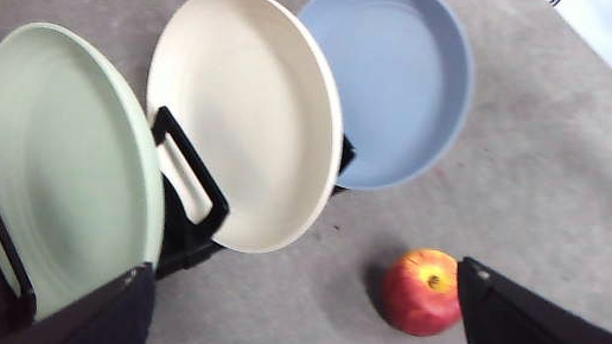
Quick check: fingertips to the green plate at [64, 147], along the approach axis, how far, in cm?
The green plate at [64, 147]: 23.6 cm.
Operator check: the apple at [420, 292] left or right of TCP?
From what I can see, right.
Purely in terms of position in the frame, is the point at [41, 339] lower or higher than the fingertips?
The point at [41, 339] is lower in the frame.
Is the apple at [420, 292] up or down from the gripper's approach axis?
Go down.
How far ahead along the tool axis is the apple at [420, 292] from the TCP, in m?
That'd be 0.265 m.
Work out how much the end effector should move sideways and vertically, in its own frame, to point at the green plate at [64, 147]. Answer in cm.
Shift 16.5 cm left and 4.4 cm down.
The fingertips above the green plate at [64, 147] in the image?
No.
